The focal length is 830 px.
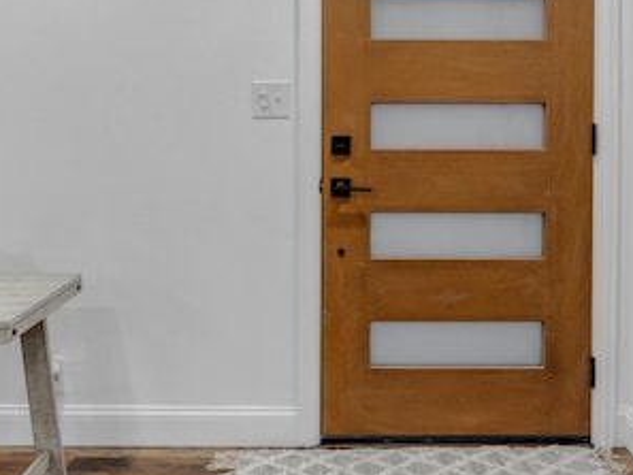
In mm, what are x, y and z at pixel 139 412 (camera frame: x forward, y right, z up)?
(2822, -593, -580)

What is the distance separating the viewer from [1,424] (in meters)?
2.82

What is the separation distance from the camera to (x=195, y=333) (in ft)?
9.22

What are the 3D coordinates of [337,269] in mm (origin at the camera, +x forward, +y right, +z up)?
(2803, 69, -103)

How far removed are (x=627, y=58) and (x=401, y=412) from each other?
4.53ft

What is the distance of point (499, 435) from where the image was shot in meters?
2.88

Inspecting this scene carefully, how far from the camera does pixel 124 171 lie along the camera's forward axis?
275 cm

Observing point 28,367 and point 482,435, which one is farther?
point 482,435

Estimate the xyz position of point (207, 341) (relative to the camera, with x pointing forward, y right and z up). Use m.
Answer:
(2.81, -0.37, -0.35)

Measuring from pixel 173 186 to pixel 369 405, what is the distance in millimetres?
983

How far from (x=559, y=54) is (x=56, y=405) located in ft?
6.44

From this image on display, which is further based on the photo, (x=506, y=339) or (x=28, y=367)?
(x=506, y=339)

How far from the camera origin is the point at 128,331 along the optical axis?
110 inches

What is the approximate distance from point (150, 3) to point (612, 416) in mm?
2055

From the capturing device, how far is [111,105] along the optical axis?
2720 millimetres

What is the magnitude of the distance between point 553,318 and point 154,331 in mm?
1329

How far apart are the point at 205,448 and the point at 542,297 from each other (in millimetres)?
1228

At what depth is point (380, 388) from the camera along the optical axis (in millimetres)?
2844

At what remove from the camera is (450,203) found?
110 inches

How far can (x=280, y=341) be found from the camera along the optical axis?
9.26ft
